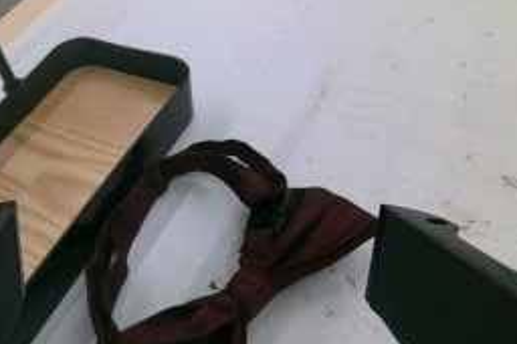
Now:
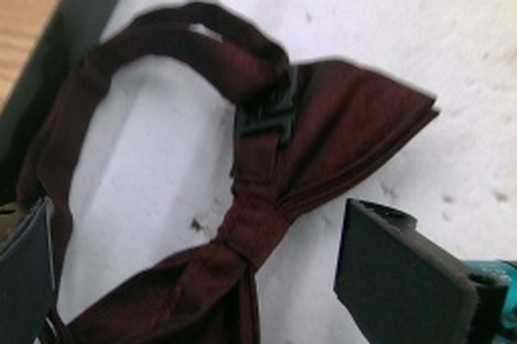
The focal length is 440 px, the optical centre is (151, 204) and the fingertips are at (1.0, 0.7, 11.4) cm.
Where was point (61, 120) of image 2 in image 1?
[132, 203]
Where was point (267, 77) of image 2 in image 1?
[270, 192]
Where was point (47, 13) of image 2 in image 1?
[135, 135]
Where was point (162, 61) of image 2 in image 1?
[205, 176]
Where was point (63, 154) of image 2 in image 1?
[129, 225]
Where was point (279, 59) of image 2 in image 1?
[280, 183]
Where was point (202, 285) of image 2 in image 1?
[210, 317]
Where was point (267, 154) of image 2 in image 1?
[264, 239]
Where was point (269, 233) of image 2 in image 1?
[260, 291]
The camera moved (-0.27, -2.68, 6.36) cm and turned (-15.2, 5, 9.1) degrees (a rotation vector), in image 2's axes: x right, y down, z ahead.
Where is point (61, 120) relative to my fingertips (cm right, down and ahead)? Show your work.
In image 1: (132, 203)
Lens distortion: small
Without the rotation = (132, 203) rotated by (15.2, -5, -9.1) degrees = (82, 90)
Shift in y = 90 − 120 = -30 px
Pixels from centre = 90 − 204 = -114 px
Depth = (focal length × move down − pixels from centre × move ahead) ÷ shift = (440 × (-2.68) − (-114) × 6.36) ÷ (-30) = (-1179.2 − (-725.04)) ÷ (-30) = -454.16 ÷ (-30) = 15.1 cm
Right of the camera = (x − centre x) × depth ÷ focal length = (61 − 151) × 15.1 ÷ 440 = -3.1 cm
Down from the camera = (y − centre y) × depth ÷ focal length = (120 − 204) × 15.1 ÷ 440 = -2.9 cm
From the fingertips = (right, down, depth) − fingertips = (-3.1, -2.9, 15.1) − (1.0, 0.7, 11.4) = (-4.1, -3.6, 3.7) cm
Is that point where the fingertips would close? no
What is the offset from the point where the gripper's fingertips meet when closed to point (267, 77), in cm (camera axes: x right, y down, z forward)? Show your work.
In image 1: (270, 192)
Lens distortion: small
Without the rotation = (270, 192) rotated by (15.2, -5, -9.1) degrees = (221, 57)
Shift in x = 221 − 267 = -46 px
Pixels from centre = 221 − 151 = 70 px
Depth = (focal length × move right − pixels from centre × move ahead) ÷ shift = (440 × (-0.27) − 70 × 6.36) ÷ (-46) = (-118.8 − 445.2) ÷ (-46) = -564 ÷ (-46) = 12.3 cm
Right of the camera = (x − centre x) × depth ÷ focal length = (267 − 151) × 12.3 ÷ 440 = 3.2 cm
Down from the camera = (y − centre y) × depth ÷ focal length = (77 − 204) × 12.3 ÷ 440 = -3.6 cm
From the fingertips = (right, down, depth) − fingertips = (3.2, -3.6, 12.3) − (1.0, 0.7, 11.4) = (2.2, -4.3, 0.9) cm
Is that point where the fingertips would close? no
